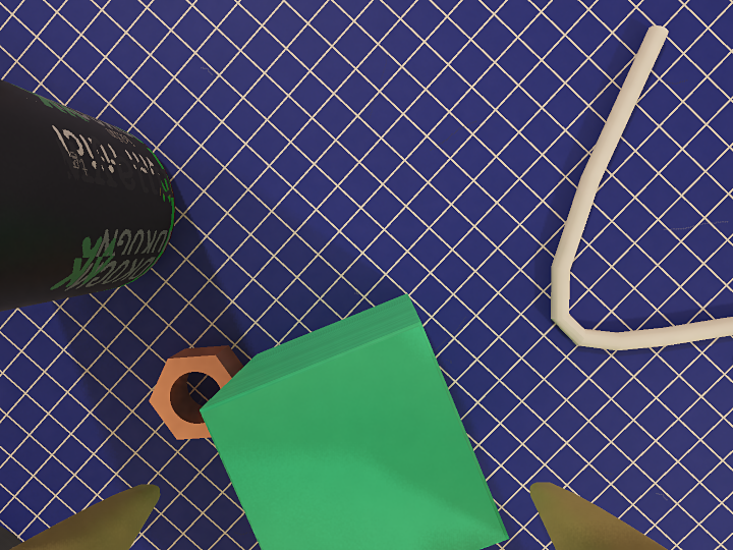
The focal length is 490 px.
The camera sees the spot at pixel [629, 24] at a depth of 15.2 centimetres.
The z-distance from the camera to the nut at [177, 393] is 15.8 centimetres.
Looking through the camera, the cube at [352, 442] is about 11.0 centimetres away.
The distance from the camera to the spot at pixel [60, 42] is 15.7 centimetres.
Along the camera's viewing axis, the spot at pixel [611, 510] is 16.5 centimetres out.
